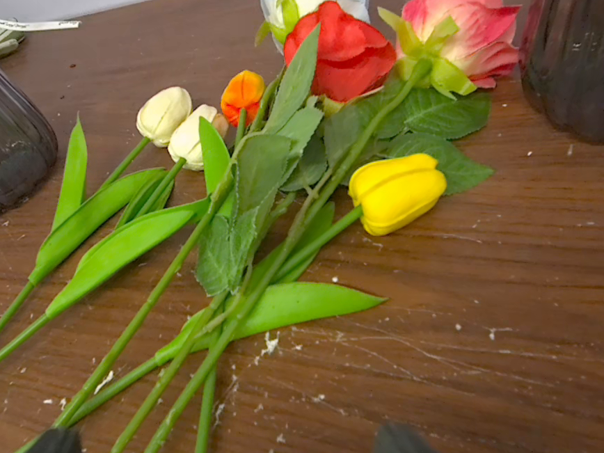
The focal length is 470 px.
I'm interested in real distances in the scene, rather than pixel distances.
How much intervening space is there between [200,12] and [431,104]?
0.340m

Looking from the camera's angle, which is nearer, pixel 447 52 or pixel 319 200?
pixel 319 200

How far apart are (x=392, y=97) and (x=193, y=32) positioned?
290 millimetres

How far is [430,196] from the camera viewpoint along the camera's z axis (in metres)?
0.245

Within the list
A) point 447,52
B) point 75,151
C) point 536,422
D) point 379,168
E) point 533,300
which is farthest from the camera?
point 75,151

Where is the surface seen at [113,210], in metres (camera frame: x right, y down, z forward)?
(-0.137, -0.011, 0.319)

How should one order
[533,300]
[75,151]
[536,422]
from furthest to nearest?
[75,151] > [533,300] > [536,422]

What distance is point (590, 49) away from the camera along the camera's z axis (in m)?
0.240

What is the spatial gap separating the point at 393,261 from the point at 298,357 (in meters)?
0.067

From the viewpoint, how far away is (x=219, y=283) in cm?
23.9

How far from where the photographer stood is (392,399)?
0.210 metres

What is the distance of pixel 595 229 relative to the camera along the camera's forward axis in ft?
0.795

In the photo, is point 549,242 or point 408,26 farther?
point 408,26

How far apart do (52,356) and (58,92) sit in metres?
0.342

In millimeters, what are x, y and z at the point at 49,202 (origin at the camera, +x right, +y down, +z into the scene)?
(-207, -18, 351)

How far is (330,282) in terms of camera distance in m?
0.253

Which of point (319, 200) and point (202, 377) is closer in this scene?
point (202, 377)

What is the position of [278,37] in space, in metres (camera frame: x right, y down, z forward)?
(-0.018, -0.128, 0.336)

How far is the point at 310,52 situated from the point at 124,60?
31.8 cm

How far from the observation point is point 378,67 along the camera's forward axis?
0.290m

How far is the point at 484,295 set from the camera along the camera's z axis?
0.232m

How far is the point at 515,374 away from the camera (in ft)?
0.685

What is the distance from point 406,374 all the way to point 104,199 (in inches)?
8.67
